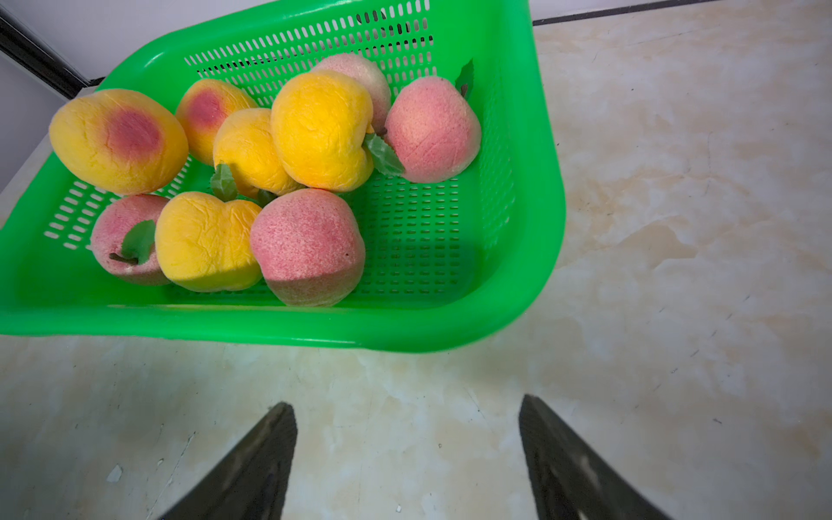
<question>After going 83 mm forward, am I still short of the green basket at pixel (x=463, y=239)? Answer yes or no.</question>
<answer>yes</answer>
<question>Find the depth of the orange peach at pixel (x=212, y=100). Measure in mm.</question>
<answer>Approximately 262 mm.</answer>
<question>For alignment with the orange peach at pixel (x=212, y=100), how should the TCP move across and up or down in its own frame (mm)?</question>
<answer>Aligning the claw with the orange peach at pixel (x=212, y=100) in the gripper frame takes 177 mm left and 85 mm up.</answer>
